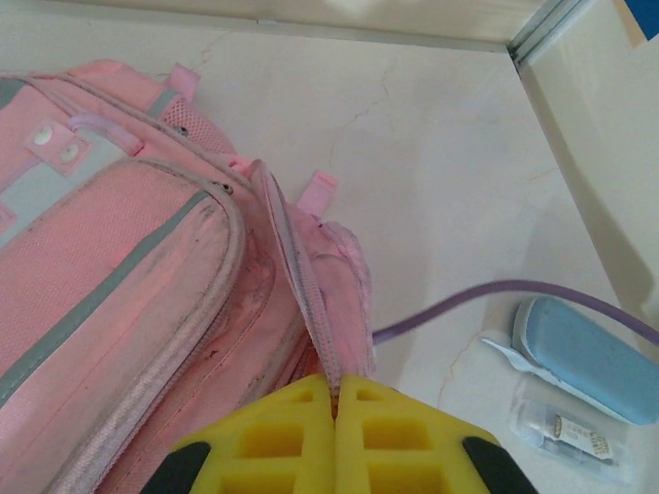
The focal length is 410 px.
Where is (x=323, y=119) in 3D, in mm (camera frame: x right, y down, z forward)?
(-7, -144, 460)

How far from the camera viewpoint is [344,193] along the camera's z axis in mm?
433

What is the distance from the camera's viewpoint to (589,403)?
42.2 cm

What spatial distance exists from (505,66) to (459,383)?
47.7 cm

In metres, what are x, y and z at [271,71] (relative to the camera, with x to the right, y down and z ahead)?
(-0.067, -0.200, 0.462)

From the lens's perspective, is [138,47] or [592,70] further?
[592,70]

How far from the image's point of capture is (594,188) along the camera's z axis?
0.58 meters

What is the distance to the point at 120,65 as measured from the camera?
1.184 feet

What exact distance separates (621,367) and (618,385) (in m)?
0.02

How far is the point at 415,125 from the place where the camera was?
1.647ft

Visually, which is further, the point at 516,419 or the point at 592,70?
the point at 592,70

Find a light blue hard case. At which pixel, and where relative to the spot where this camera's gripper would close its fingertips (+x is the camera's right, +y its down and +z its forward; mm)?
(587, 355), offset (262, 77, 317)

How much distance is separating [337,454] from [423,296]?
1.222 ft

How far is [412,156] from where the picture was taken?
1.582 feet

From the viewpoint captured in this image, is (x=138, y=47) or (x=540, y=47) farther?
(x=540, y=47)

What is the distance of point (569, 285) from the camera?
49.0 centimetres

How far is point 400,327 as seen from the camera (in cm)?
39.9

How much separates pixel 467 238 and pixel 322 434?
43.2 centimetres
